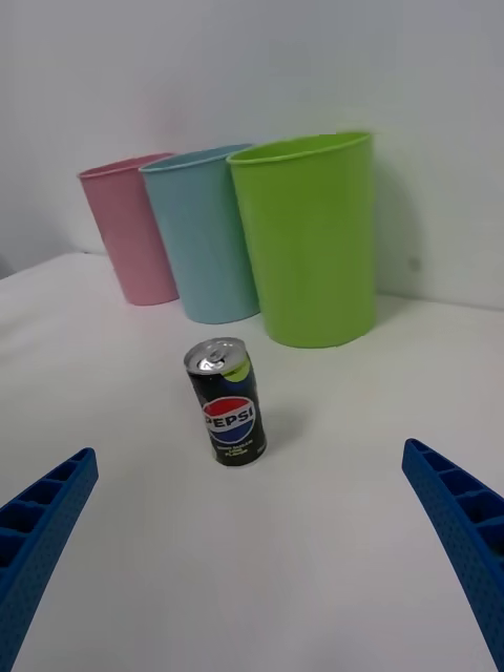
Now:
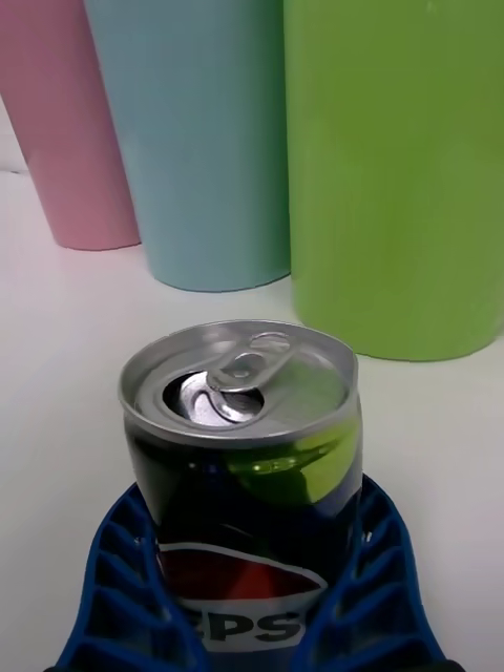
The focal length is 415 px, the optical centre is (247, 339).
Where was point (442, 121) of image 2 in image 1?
[299, 244]
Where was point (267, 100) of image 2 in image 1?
[238, 225]
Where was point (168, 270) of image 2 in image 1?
[196, 313]
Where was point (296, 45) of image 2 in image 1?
[242, 213]
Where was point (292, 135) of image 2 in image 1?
[247, 246]
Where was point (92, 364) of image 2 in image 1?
[160, 364]
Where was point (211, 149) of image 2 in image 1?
[212, 251]
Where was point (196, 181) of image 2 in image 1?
[206, 266]
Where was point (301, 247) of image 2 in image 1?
[259, 296]
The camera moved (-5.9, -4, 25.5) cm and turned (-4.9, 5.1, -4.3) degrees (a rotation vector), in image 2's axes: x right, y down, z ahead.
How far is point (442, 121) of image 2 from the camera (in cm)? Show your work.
Same point in image 1: (299, 244)
Lens distortion: small
With the camera's turn undone = (299, 244) rotated by (4.9, -5.1, 4.3) degrees = (271, 210)
Disparity in x = 271 - 442 = -171 px
Pixels from centre = 271 - 247 = 24 px
Depth = (focal length * move right - pixels from centre * move ahead) / disparity = (415 * (-5.9) - 24 * 25.5) / (-171) = (-2448.5 - 612) / (-171) = -3060.5 / (-171) = 17.9 cm
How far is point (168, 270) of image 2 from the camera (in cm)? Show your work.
Same point in image 1: (196, 313)
Lens distortion: small
With the camera's turn undone = (196, 313) rotated by (4.9, -5.1, 4.3) degrees = (161, 271)
Disparity in x = 161 - 168 = -7 px, too small to triangulate
Depth by eye: about 34.6 cm
